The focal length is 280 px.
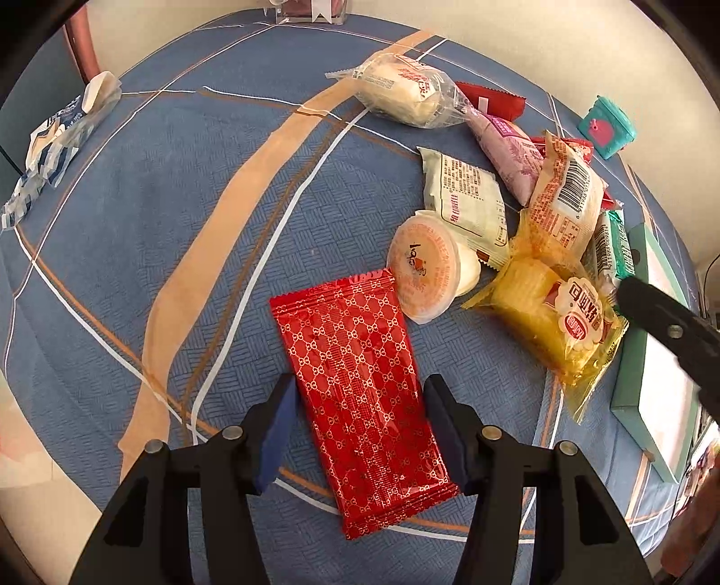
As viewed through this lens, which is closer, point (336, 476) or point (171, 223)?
point (336, 476)

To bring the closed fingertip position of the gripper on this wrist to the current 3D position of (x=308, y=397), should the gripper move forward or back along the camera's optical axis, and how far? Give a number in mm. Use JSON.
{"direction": "back", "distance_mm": 26}

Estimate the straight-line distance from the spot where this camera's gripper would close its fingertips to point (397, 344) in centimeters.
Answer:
3.1

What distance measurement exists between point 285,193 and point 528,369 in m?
0.170

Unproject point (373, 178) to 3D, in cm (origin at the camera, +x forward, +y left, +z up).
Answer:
(15.0, -0.9, 7.7)

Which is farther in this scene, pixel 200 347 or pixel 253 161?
pixel 253 161

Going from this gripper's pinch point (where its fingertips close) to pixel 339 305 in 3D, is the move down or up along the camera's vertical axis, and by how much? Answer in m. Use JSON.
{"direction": "up", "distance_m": 0.036}

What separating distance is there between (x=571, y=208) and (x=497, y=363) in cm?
9.8

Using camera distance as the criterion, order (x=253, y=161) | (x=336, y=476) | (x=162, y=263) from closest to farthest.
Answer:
(x=336, y=476)
(x=162, y=263)
(x=253, y=161)

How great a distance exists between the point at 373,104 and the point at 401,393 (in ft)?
0.571

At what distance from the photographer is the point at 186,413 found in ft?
0.337

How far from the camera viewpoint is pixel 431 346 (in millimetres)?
130

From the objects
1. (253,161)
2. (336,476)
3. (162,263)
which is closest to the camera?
(336,476)

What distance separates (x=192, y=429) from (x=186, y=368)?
0.029 meters

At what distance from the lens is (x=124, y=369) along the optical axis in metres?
0.104

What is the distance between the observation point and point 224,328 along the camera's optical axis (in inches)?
4.57

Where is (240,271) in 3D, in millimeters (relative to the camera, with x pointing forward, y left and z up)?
(124, 57, 18)

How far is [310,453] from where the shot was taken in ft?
0.348

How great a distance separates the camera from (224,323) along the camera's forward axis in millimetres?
117

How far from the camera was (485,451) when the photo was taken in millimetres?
66

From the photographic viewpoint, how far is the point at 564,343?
96 millimetres

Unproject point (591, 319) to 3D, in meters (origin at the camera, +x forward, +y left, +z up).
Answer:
(0.092, -0.104, -0.005)

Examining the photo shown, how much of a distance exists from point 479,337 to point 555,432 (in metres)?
0.087

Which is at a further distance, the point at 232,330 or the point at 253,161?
the point at 253,161

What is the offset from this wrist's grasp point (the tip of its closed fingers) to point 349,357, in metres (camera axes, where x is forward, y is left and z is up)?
(-0.021, 0.003, 0.015)

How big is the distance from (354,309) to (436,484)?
8.6 cm

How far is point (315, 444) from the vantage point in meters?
0.105
